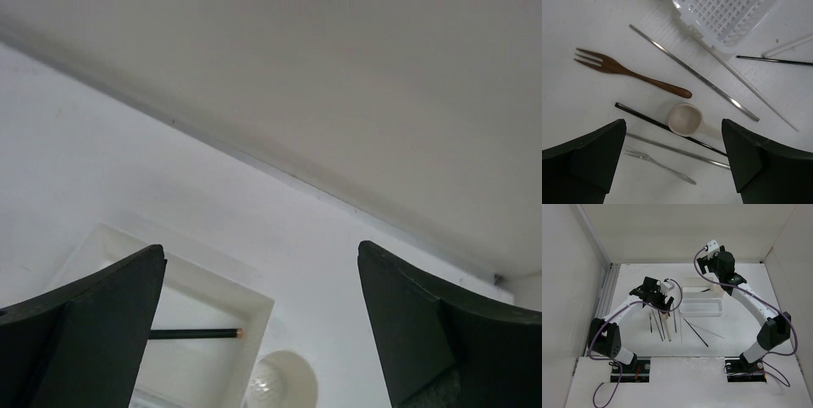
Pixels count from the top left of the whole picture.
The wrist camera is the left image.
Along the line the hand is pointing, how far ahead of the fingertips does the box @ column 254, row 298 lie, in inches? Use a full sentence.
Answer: The box @ column 254, row 298 lies ahead of the gripper tips, along the gripper axis, by 3.0 in.
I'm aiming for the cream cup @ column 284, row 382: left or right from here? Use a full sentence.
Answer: Relative to the end effector, the cream cup @ column 284, row 382 falls on the right.
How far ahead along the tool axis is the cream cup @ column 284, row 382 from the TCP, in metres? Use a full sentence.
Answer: Projected onto the approach axis, the distance from the fingertips to the cream cup @ column 284, row 382 comes to 0.015 m.
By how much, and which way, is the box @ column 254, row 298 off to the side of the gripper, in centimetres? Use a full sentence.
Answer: Taken left-right from the claw, the box @ column 254, row 298 is located 1.4 cm left.
